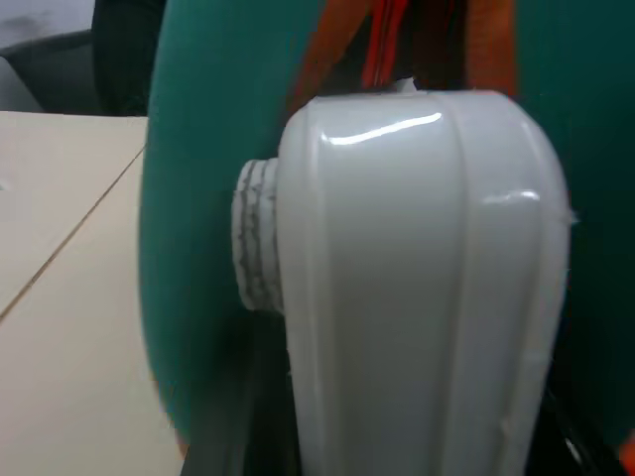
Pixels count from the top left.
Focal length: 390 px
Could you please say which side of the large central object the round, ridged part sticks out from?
It sticks out from the left side.

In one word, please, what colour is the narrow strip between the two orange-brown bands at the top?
Red

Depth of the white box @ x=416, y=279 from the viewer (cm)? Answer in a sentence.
I'd estimate 5.2 centimeters.

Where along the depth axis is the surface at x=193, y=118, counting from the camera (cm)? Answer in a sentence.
That's 6.1 centimeters.

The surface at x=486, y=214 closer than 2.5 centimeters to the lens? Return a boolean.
False

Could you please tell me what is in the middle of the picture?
A glossy white plastic-looking object

